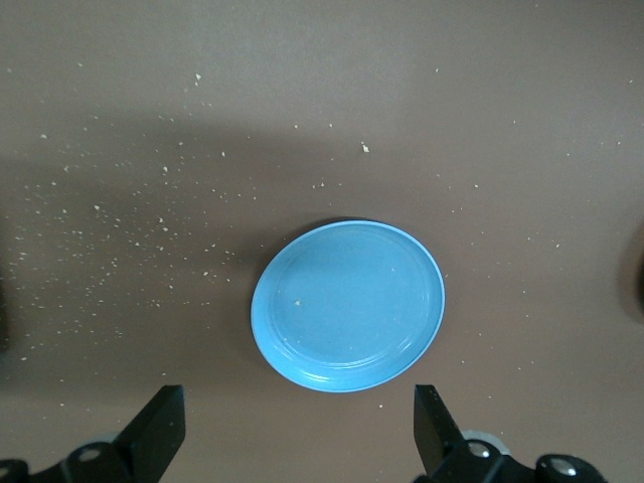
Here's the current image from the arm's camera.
How much farther forward along the tool axis is the round blue plate near [349, 299] than the fingertips, in inches?
9.5 in
Is the closest approach of the TCP's axis to the round blue plate near [349, 299] within 1 in? Reply YES or NO.
NO
